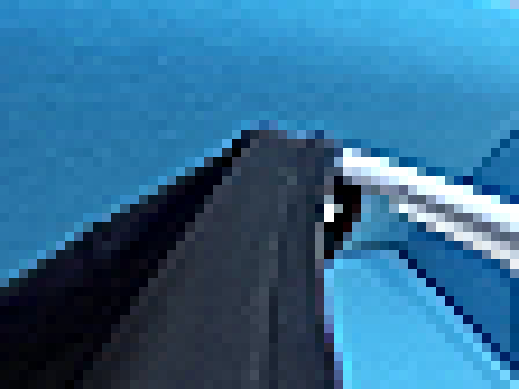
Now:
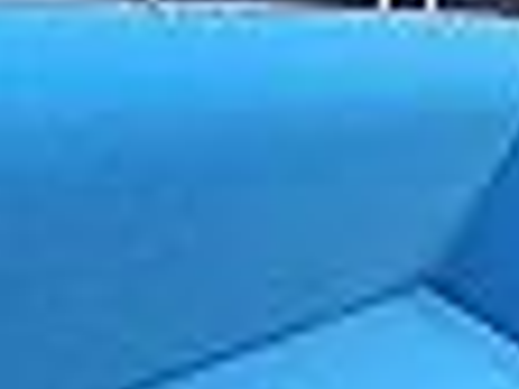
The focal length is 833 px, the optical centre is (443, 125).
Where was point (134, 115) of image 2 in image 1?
[177, 14]
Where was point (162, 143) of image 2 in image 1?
[196, 48]
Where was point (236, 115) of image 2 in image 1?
[270, 38]
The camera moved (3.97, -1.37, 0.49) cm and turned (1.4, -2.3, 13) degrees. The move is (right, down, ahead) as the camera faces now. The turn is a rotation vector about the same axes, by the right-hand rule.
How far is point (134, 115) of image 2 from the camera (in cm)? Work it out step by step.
Match in image 1: (177, 14)
Lens distortion: small
Corrected for the turn = (177, 14) rotated by (-1.4, 2.3, -13) degrees = (198, 94)
Shift in x = 198 - 134 = 64 px
Pixels from centre = 198 - 443 = -245 px
Depth = (focal length * move right - pixels from centre * move ahead) / shift = (833 * 3.97 - (-245) * 0.49) / 64 = (3307.01 - (-120.05)) / 64 = 3427.06 / 64 = 53.5 cm
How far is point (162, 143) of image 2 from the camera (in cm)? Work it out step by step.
Match in image 1: (196, 48)
Lens distortion: small
Corrected for the turn = (196, 48) rotated by (-1.4, 2.3, -13) degrees = (223, 122)
Shift in x = 223 - 162 = 61 px
Pixels from centre = 223 - 443 = -220 px
Depth = (focal length * move right - pixels from centre * move ahead) / shift = (833 * 3.97 - (-220) * 0.49) / 61 = (3307.01 - (-107.8)) / 61 = 3414.81 / 61 = 56.0 cm
